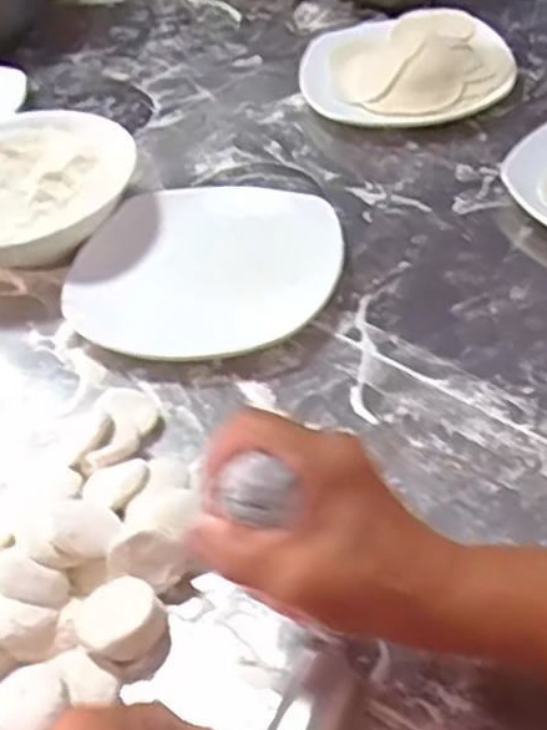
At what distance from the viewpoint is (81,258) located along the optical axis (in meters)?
0.615

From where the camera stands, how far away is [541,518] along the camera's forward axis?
17.22 inches

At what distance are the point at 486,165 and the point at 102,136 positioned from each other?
29.5 centimetres

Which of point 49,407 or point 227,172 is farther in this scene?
point 227,172

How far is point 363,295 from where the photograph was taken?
577mm

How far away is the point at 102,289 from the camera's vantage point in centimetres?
59.6

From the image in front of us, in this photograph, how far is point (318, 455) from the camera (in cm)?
33.2

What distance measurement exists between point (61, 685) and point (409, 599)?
0.174 m

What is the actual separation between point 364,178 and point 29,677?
439 millimetres

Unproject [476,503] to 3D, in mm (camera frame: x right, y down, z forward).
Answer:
(107, 73, 446)

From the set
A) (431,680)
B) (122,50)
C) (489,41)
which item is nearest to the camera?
(431,680)

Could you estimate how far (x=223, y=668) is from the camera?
404 millimetres

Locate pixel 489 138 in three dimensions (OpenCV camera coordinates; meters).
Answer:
(0.175, -0.183, 0.694)

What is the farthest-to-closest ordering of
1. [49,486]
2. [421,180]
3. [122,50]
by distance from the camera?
1. [122,50]
2. [421,180]
3. [49,486]

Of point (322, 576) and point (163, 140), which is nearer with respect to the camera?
point (322, 576)

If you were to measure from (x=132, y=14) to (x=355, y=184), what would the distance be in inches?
16.28

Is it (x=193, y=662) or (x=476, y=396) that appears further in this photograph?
(x=476, y=396)

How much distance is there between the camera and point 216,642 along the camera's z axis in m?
0.414

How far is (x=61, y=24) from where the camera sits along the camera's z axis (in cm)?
95.4

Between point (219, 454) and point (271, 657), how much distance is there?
0.118 meters

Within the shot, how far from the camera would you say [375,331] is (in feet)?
1.809

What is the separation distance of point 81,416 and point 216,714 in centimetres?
19.8

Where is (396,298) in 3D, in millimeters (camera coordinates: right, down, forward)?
(83, -44, 571)
